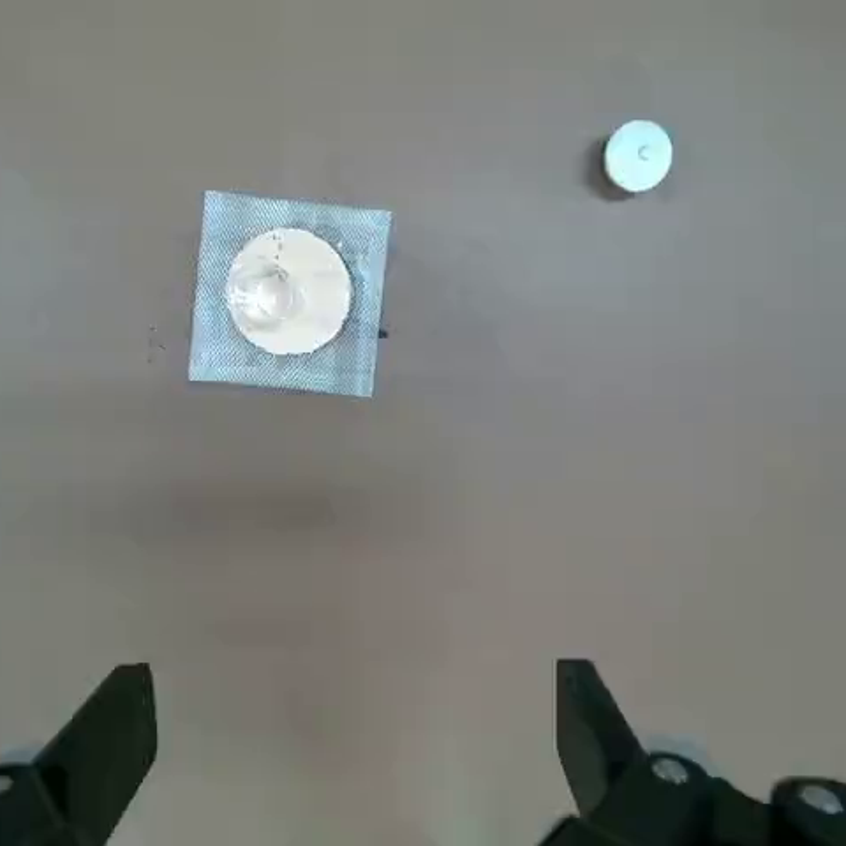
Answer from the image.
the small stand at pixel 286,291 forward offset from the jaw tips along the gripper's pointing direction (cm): 31
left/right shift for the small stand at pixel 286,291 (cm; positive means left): 7
